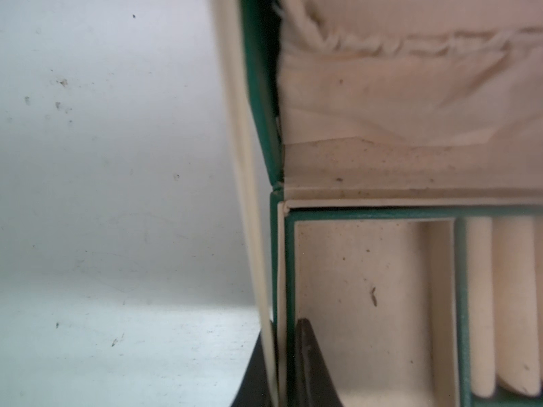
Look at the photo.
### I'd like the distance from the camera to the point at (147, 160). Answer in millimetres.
155 millimetres, roughly.

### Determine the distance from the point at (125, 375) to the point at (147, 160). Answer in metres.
I'd say 0.129 metres.

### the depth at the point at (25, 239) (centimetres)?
Approximately 16.2 centimetres.

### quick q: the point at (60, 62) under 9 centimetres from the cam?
No.

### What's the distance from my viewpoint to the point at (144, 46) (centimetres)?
Maybe 15.7 centimetres.

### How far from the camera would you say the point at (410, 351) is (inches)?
Looks like 3.5 inches.

